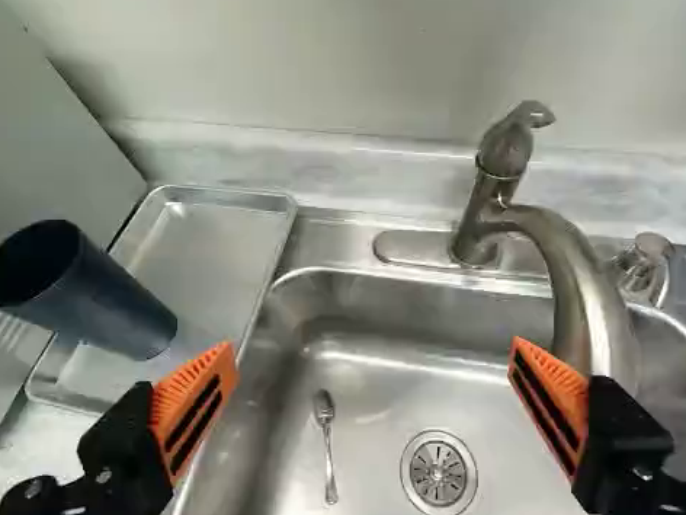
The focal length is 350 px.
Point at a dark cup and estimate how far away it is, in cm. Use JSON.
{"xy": [63, 301], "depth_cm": 28.6}
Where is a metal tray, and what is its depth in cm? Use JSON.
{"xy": [202, 246], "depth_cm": 50.1}
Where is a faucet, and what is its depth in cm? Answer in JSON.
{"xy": [593, 335], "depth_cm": 20.4}
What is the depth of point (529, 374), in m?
0.158
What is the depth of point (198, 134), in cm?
48.3
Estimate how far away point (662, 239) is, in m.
0.397
